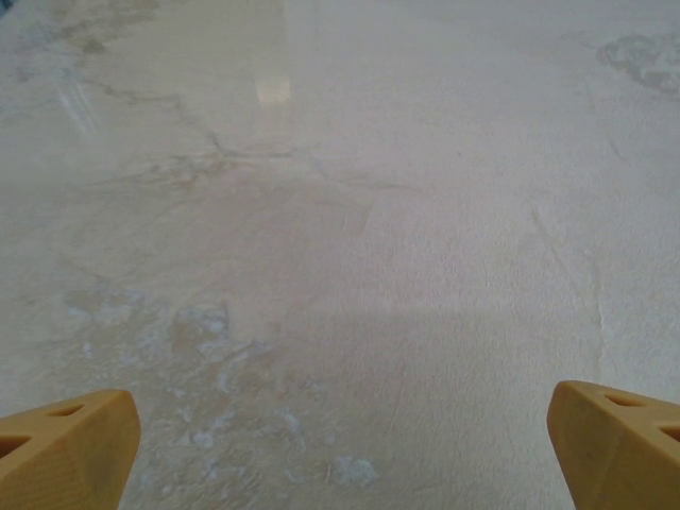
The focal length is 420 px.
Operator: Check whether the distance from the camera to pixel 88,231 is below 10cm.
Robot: No.
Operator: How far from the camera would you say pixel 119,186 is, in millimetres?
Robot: It's roughly 216mm from the lens.
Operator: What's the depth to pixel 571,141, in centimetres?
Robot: 23.3cm, roughly.
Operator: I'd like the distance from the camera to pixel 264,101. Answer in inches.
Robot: Close to 10.2in.
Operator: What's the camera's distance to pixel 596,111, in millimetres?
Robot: Approximately 249mm.
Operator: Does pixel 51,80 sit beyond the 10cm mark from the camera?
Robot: Yes.
